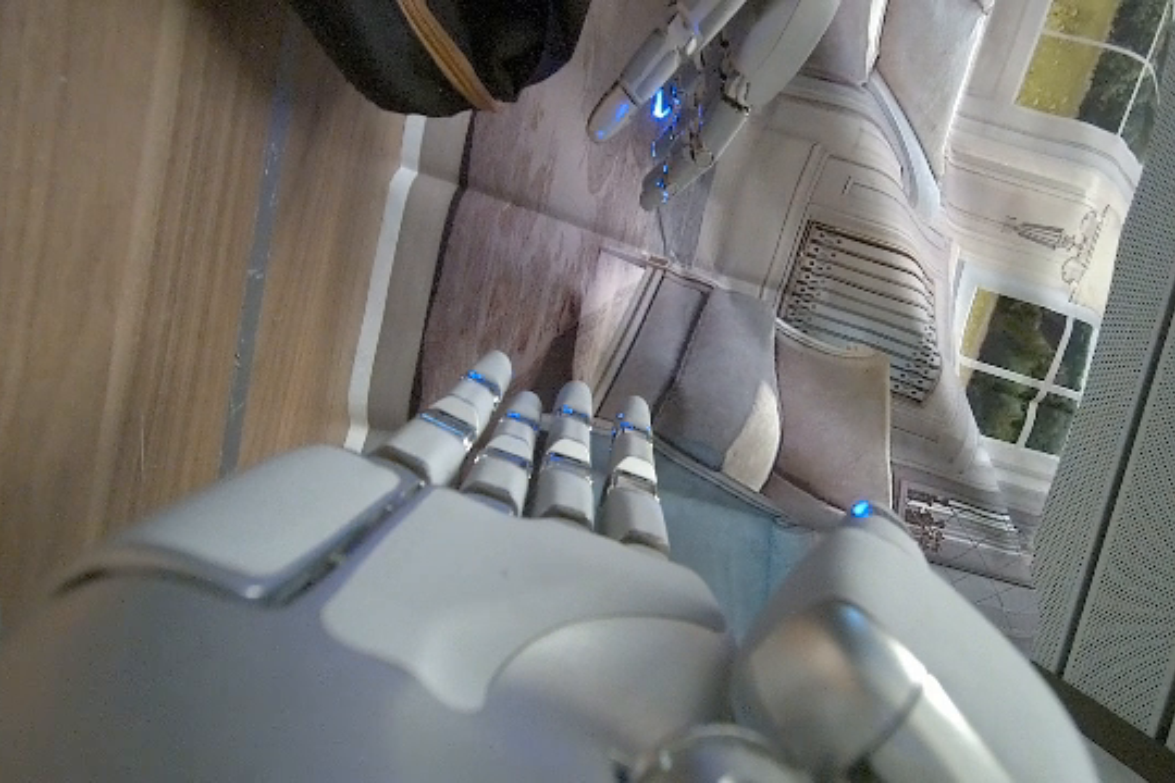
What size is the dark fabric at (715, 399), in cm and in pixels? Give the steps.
Real size ≈ 17.6 cm
Opposite edges: (690, 456), (760, 301)
Apparent size = √((760 - 690)² + (456 - 301)²) = 170 px
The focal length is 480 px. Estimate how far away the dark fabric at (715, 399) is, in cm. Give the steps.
Depth = focal length × real size / apparent size = 480 × 17.6 / 170 = 49.7 cm
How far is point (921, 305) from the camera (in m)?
0.507
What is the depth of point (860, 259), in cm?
50.2
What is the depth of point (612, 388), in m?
0.487
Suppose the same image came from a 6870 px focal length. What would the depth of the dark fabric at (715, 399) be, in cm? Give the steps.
Depth = focal length × real size / apparent size = 6870 × 17.6 / 170 = 711.2 cm
